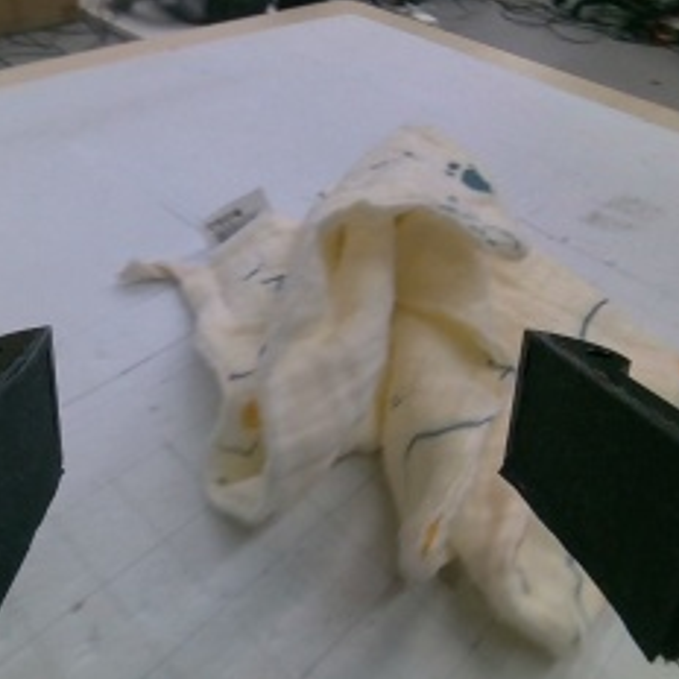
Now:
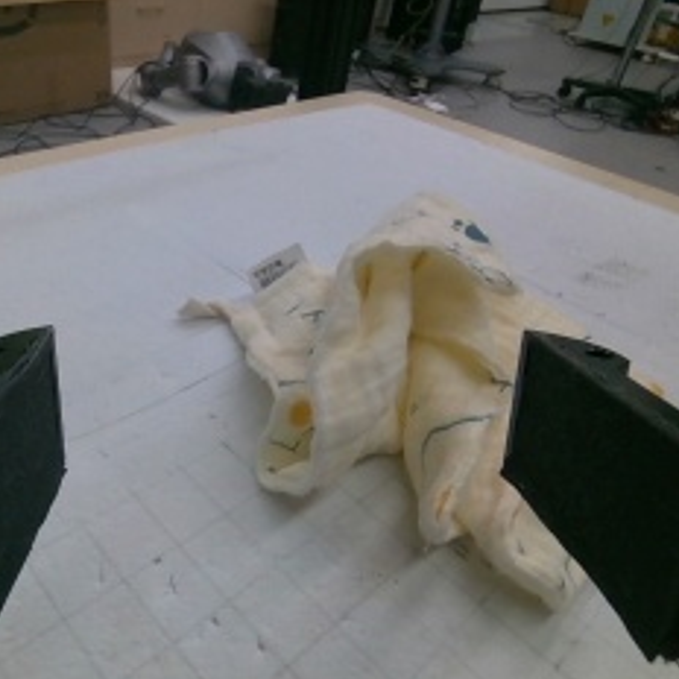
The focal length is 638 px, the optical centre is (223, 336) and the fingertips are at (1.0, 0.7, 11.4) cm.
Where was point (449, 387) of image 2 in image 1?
[439, 378]
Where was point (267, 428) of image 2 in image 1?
[216, 430]
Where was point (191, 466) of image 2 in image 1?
[125, 477]
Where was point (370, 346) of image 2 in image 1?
[340, 339]
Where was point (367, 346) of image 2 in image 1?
[336, 338]
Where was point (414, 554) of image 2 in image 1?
[393, 584]
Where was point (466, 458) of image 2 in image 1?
[460, 478]
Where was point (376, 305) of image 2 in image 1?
[350, 278]
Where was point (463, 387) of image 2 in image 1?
[456, 376]
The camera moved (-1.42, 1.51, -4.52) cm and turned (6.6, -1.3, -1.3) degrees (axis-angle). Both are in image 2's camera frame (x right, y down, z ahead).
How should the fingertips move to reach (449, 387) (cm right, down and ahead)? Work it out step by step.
In image 1: (439, 378)
Lens distortion: small
Corrected for the turn = (439, 378) rotated by (-6.6, 1.3, 1.3) degrees = (457, 459)
Parallax in y = 459 - 387 = 72 px
Pixels from centre = 459 - 336 = 123 px
Depth = (focal length * move down - pixels from centre * move ahead) / parallax = (638 * 1.51 - 123 * (-4.52)) / 72 = (963.38 - (-555.96)) / 72 = 1519.34 / 72 = 21.1 cm
Right of the camera = (x - centre x) * depth / focal length = (449 - 223) * 21.1 / 638 = 7.5 cm
Down from the camera = (y - centre y) * depth / focal length = (387 - 336) * 21.1 / 638 = 1.7 cm
From the fingertips = (right, down, depth) - fingertips = (7.5, 1.7, 21.1) - (1.0, 0.7, 11.4) = (6.5, 1.0, 9.7) cm
If I closed now, would that point be between the fingertips? no
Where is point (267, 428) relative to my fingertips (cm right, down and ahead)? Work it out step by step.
In image 1: (216, 430)
Lens distortion: small
Corrected for the turn = (216, 430) rotated by (-6.6, 1.3, 1.3) degrees = (227, 507)
Parallax in y = 507 - 428 = 79 px
Pixels from centre = 507 - 336 = 171 px
Depth = (focal length * move down - pixels from centre * move ahead) / parallax = (638 * 1.51 - 171 * (-4.52)) / 79 = (963.38 - (-772.92)) / 79 = 1736.3 / 79 = 22.0 cm
Right of the camera = (x - centre x) * depth / focal length = (267 - 223) * 22.0 / 638 = 1.5 cm
Down from the camera = (y - centre y) * depth / focal length = (428 - 336) * 22.0 / 638 = 3.2 cm
From the fingertips = (right, down, depth) - fingertips = (1.5, 3.2, 22.0) - (1.0, 0.7, 11.4) = (0.5, 2.5, 10.6) cm
If I closed now, would that point be between the fingertips? no
